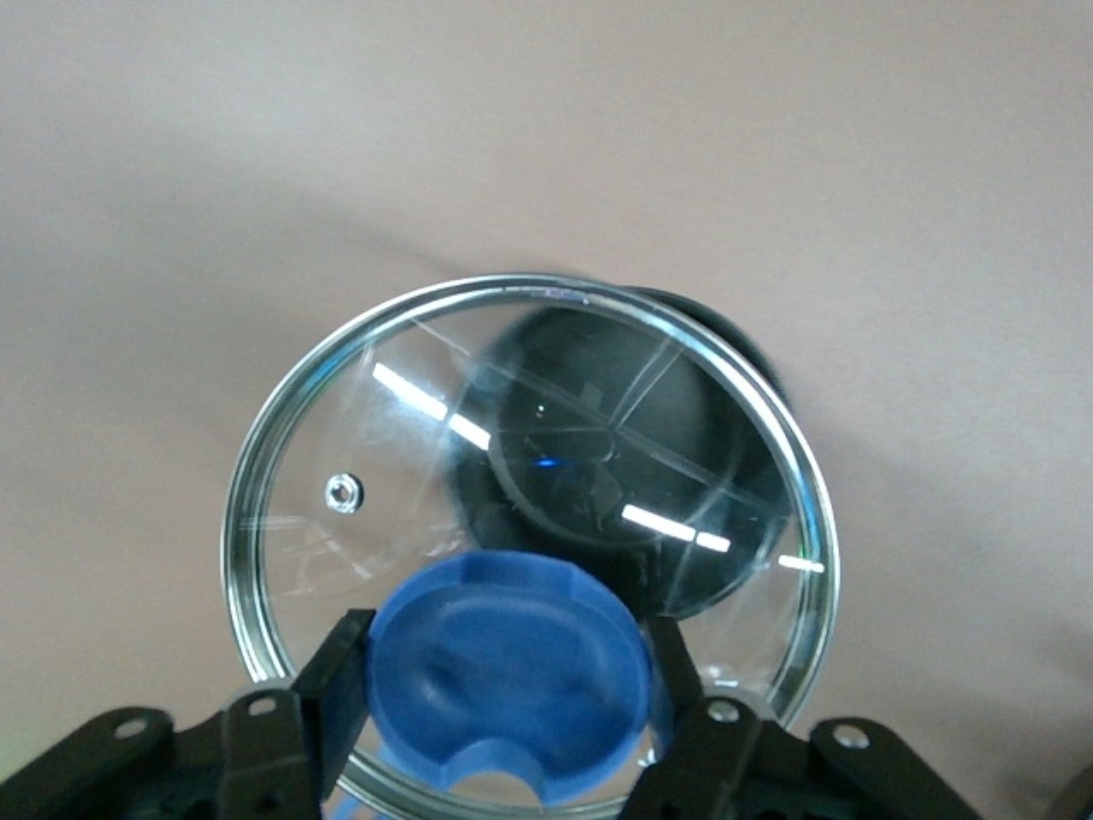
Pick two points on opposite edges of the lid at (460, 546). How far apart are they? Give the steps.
Real span ≈ 17.3 cm
Edges: (224, 549), (833, 542)
Apparent span = √((833 - 224)² + (549 - 542)²) = 609 px
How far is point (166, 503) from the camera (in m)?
0.425
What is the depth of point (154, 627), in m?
0.443
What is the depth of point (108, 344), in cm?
40.7
